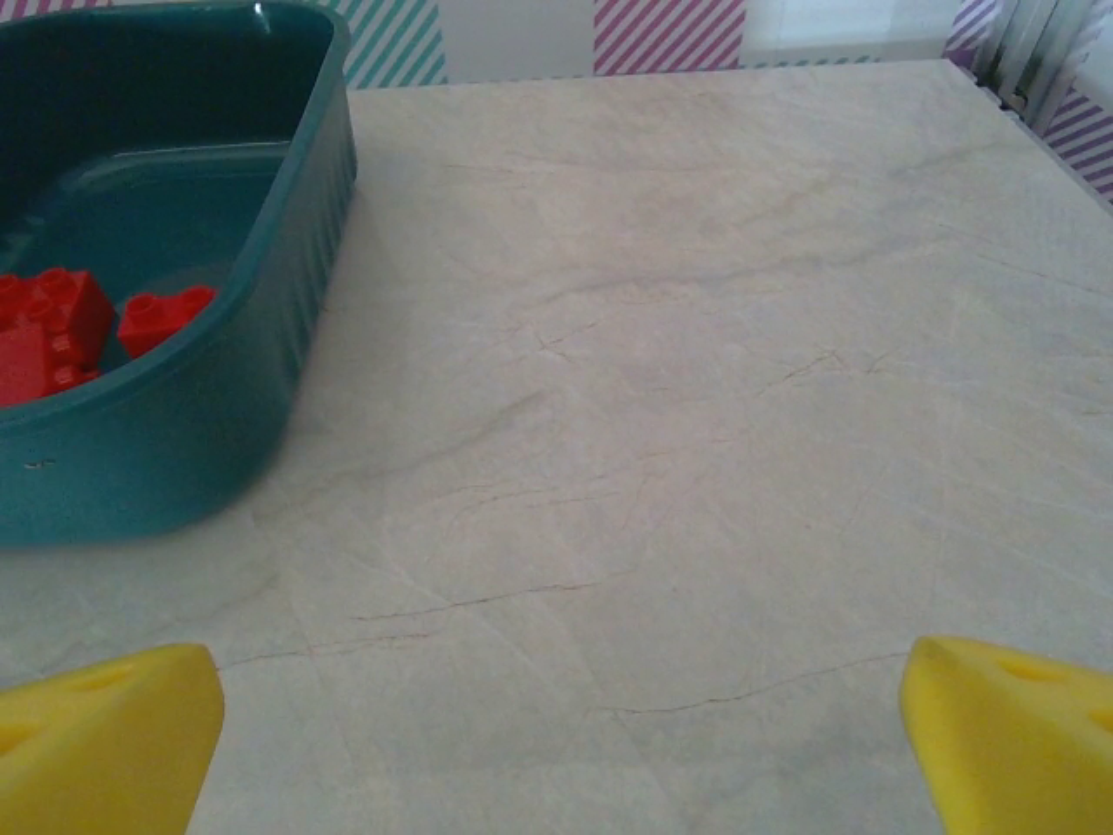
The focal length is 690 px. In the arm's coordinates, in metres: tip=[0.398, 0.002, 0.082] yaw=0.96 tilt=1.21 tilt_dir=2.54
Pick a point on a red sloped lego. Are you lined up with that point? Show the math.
Red sloped lego: pixel (152, 317)
Where the gripper would land if lowered straight down: (566, 810)
Gap right in the image ~ -0.124 m
Gap up in the image ~ 0.126 m
Image right, in the arm's axes = (cos(yaw), sin(yaw)) = (cos(0.96), sin(0.96)) = (0.574, 0.819)
Image up, in the arm's axes = (-sin(yaw), cos(yaw)) = (-0.819, 0.574)
Move = gap right * image right + gap up * image up = -0.124 * (0.574, 0.819) + 0.126 * (-0.819, 0.574) = (-0.174, -0.029) m
Goal = tip + move = (0.398, 0.002) + (-0.174, -0.029) = (0.224, -0.027) m
Length of the move = sqrt((-0.174)**2 + (-0.029)**2) = 0.176 m
Lined up (within 0.02 m)? 0.176 >= 0.02, so no
